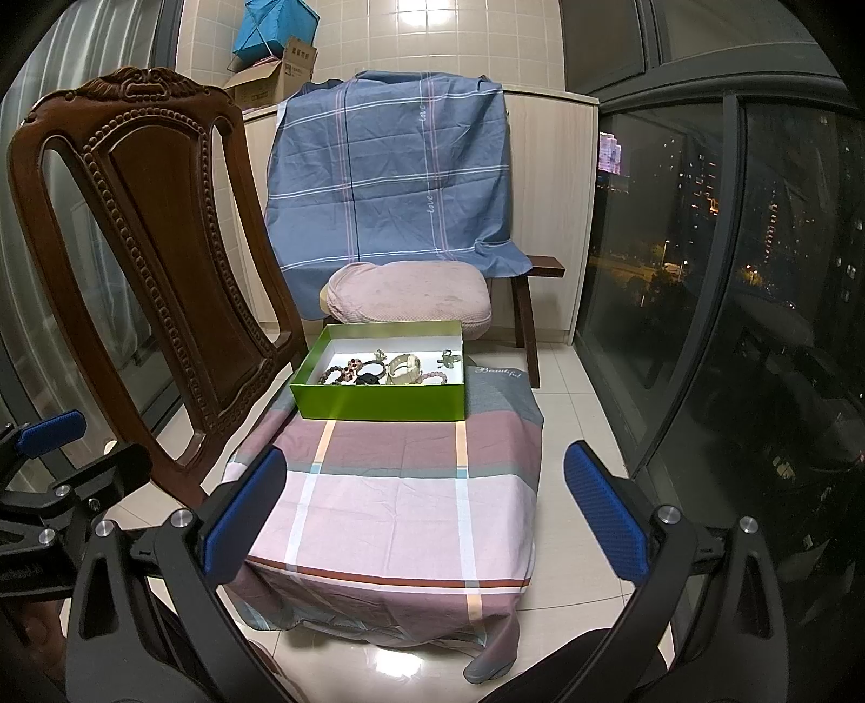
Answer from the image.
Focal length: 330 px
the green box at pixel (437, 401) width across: 30.6 centimetres
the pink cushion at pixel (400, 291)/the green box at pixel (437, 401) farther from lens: the pink cushion
